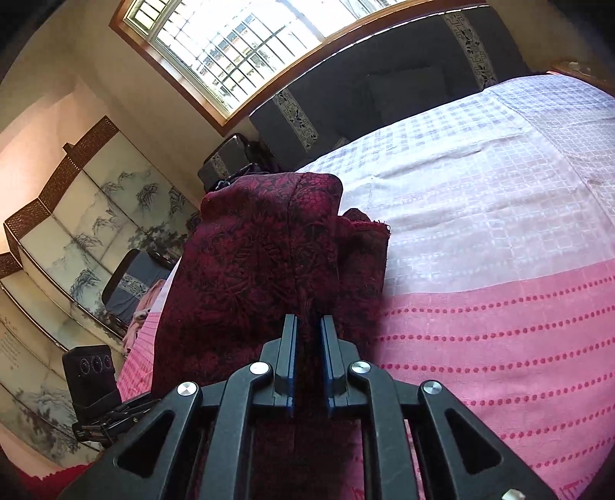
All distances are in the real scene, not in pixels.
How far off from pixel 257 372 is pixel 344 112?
123.1cm

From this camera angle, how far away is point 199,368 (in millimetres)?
140

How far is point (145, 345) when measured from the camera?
1.514 ft

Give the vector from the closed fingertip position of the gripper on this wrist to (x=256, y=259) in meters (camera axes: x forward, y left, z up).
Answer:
(0.021, 0.033, 0.038)

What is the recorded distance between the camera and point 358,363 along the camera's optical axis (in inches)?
3.10

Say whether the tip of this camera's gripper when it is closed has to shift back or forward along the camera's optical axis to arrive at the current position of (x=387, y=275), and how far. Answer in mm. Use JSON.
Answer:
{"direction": "forward", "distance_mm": 58}

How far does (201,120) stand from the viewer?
1454 mm

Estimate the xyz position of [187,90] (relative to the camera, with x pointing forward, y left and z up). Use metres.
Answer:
(1.251, 0.887, 1.273)

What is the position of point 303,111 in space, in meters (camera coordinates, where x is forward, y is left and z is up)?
(1.090, 0.015, 0.807)

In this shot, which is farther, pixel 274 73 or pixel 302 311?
pixel 274 73

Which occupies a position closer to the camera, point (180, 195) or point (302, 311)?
point (302, 311)

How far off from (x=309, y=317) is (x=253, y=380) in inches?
2.19

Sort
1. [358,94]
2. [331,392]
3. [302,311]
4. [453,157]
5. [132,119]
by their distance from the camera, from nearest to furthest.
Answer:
[331,392] < [302,311] < [453,157] < [358,94] < [132,119]

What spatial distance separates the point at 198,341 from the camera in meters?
0.147

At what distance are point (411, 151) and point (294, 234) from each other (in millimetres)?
248

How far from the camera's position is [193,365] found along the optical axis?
5.61 inches

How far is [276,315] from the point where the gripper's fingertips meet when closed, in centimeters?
2.0

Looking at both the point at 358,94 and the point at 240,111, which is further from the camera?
the point at 240,111

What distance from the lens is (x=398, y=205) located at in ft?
0.757

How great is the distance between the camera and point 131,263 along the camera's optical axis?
1348 millimetres

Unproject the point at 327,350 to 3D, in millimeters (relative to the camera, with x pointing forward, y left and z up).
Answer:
(90, -8, -36)

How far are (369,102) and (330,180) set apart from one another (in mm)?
1046

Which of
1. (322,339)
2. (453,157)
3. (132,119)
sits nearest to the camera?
(322,339)

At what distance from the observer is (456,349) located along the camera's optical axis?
0.383 ft

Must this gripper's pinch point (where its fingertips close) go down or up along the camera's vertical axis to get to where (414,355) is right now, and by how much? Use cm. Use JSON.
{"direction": "down", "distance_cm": 2.3}

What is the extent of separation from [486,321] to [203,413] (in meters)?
0.156

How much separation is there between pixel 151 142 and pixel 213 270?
229.3 centimetres
